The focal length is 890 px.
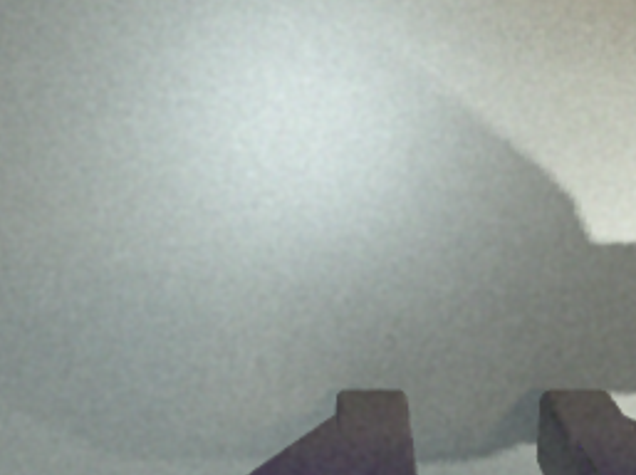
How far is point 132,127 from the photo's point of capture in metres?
0.122

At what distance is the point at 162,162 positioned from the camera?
0.122 meters

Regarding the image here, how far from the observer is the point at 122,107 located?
12.1cm

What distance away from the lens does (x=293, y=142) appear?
0.121m

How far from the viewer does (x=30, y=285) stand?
12.7cm

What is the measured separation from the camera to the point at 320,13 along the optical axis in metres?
0.117

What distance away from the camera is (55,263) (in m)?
0.126

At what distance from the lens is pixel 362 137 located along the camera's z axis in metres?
0.120

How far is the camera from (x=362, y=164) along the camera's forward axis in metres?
0.121
